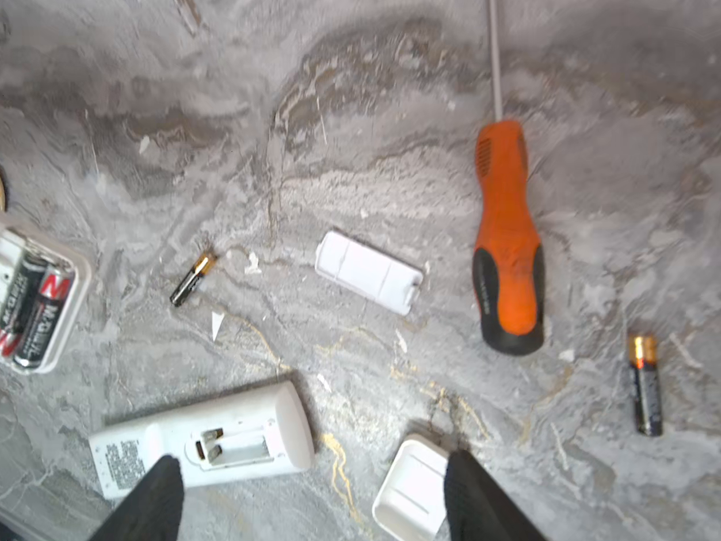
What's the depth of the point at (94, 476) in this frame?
29.9 centimeters
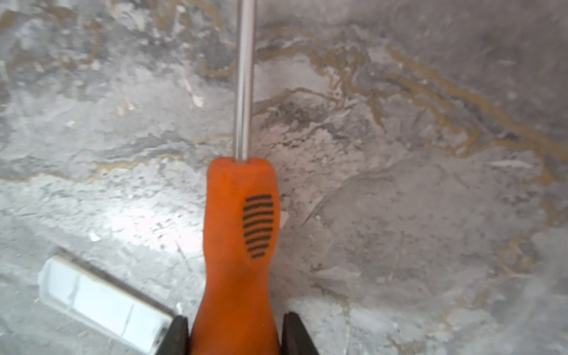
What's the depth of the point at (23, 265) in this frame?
11.2 centimeters
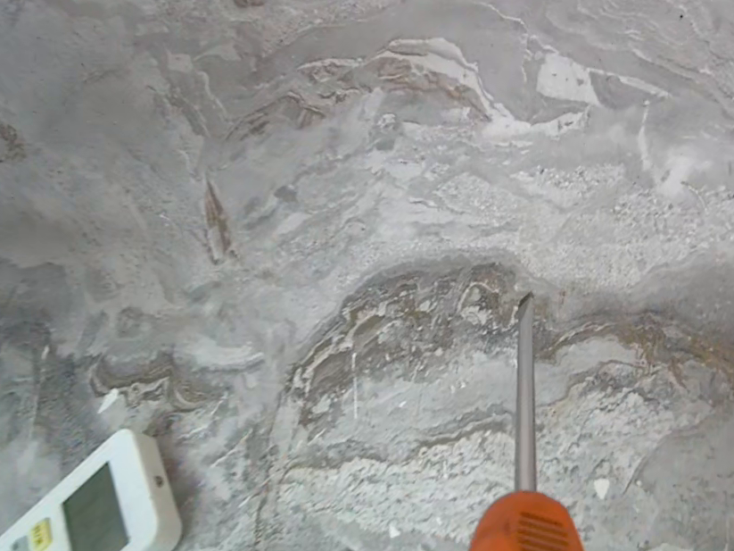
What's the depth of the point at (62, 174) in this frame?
43.0 centimeters
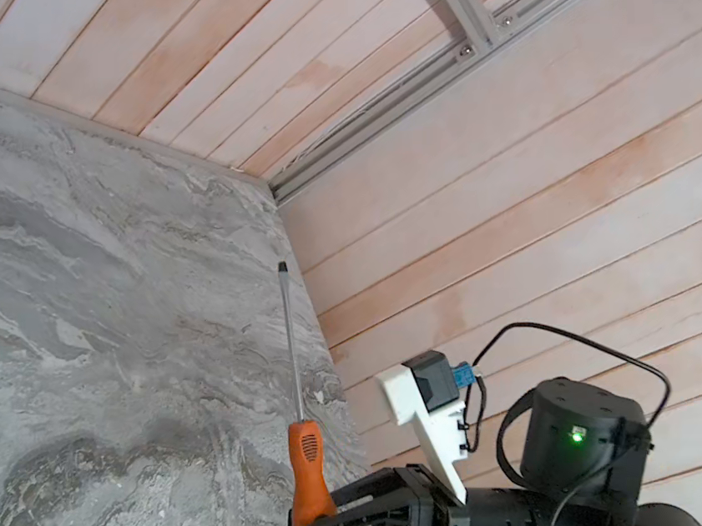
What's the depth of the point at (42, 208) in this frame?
50.8 centimeters
